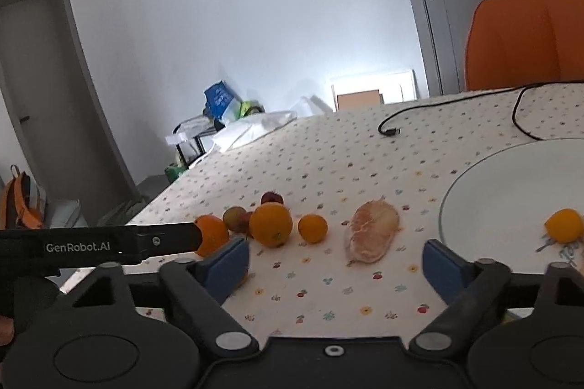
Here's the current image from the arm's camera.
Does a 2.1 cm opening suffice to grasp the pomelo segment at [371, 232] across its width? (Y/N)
N
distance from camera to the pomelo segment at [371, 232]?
Estimated at 26.0 cm.
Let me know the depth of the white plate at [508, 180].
Roughly 25.2 cm.
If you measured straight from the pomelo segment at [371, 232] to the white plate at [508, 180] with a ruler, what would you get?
Somewhere around 12.0 cm.
